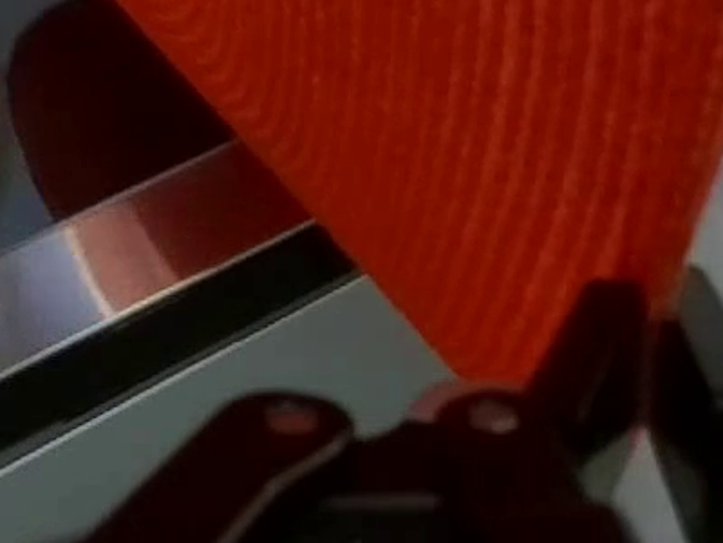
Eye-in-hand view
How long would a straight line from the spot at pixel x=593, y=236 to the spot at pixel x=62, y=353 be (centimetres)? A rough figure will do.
~22cm
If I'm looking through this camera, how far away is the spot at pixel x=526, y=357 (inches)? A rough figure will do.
~7in
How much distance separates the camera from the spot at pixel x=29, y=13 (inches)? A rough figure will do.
~17in
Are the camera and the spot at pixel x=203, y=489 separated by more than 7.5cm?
Yes
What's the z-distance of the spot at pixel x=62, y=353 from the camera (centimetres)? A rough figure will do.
~36cm
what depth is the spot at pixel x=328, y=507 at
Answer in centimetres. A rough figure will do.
~11cm
